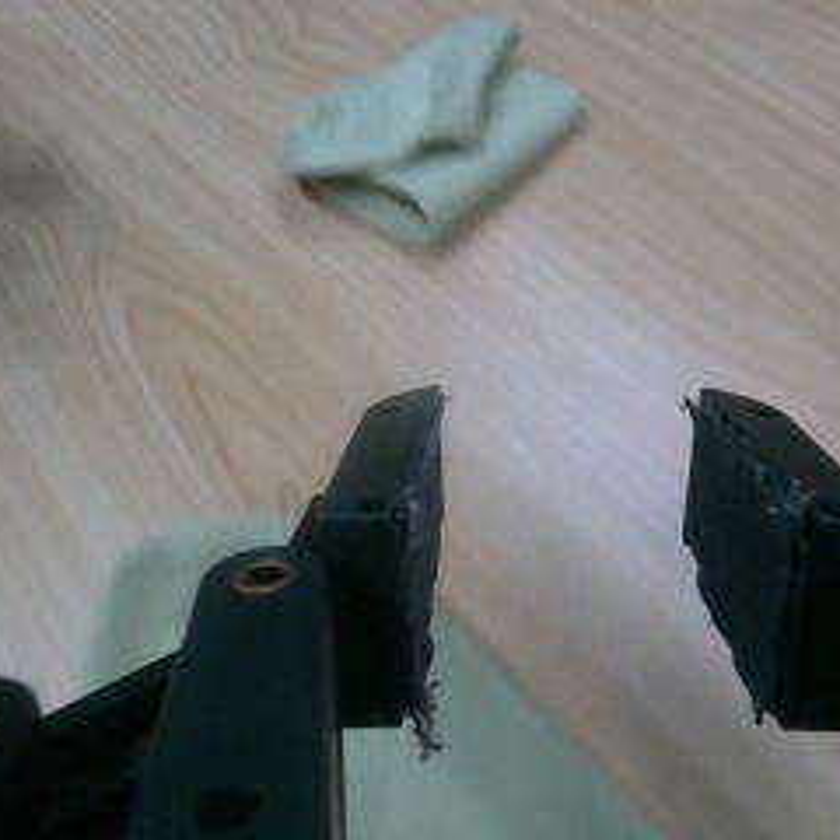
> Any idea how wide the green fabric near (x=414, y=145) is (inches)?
3 in
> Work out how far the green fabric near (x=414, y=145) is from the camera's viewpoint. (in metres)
0.23 m
